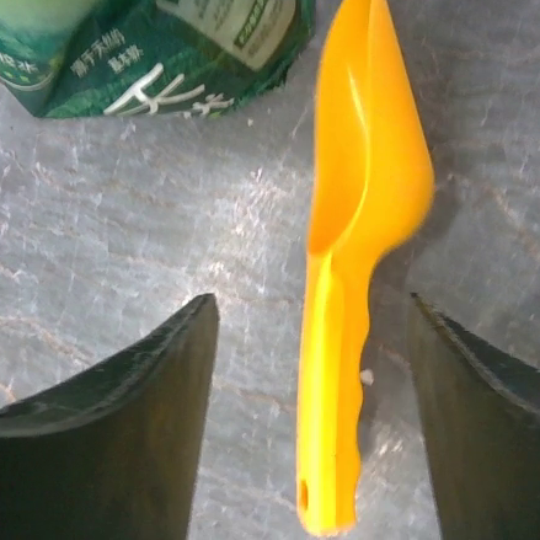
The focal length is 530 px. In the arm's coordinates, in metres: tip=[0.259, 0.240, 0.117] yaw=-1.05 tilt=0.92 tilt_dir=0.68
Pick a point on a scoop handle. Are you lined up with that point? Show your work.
Scoop handle: pixel (337, 288)
Spot straight below the gripper: (346, 292)
Error right in the image ≈ -0.003 m
Error up in the image ≈ 0.002 m
Image right, in the arm's axes = (cos(yaw), sin(yaw)) = (cos(-1.05), sin(-1.05)) = (0.498, -0.867)
Image up, in the arm's axes = (-sin(yaw), cos(yaw)) = (0.867, 0.498)
Move = error right · image right + error up · image up = -0.003 · (0.498, -0.867) + 0.002 · (0.867, 0.498) = (0.000, 0.004) m
Target = tip + move = (0.259, 0.240) + (0.000, 0.004) = (0.259, 0.244) m
Distance to move = √(0.000² + 0.004²) = 0.004 m
Lined up (within 0.02 m)? 0.004 < 0.02, so yes
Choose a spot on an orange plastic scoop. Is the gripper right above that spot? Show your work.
Orange plastic scoop: pixel (373, 170)
Spot straight below the gripper: (346, 292)
Error right in the image ≈ 0.013 m
Error up in the image ≈ 0.045 m
Image right, in the arm's axes = (cos(yaw), sin(yaw)) = (cos(-1.05), sin(-1.05)) = (0.498, -0.867)
Image up, in the arm's axes = (-sin(yaw), cos(yaw)) = (0.867, 0.498)
Move = error right · image right + error up · image up = 0.013 · (0.498, -0.867) + 0.045 · (0.867, 0.498) = (0.045, 0.011) m
Target = tip + move = (0.259, 0.240) + (0.045, 0.011) = (0.304, 0.251) m
Distance to move = √(0.045² + 0.011²) = 0.046 m
Lined up (within 0.02 m)? 0.046 ≥ 0.02, so no
